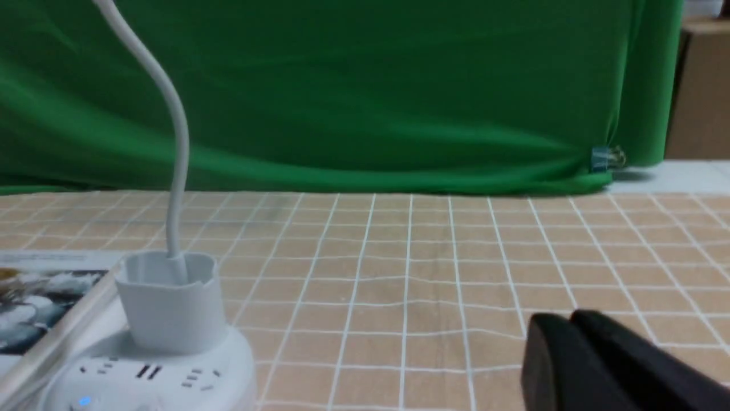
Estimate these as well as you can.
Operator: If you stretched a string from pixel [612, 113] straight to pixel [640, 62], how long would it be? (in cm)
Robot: about 6.4 centimeters
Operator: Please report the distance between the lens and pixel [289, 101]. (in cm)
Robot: about 65.8 centimeters
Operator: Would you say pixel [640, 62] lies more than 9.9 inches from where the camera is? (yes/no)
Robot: yes
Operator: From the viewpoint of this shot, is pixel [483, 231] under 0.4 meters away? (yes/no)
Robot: no
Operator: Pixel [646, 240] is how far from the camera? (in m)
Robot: about 0.553 meters
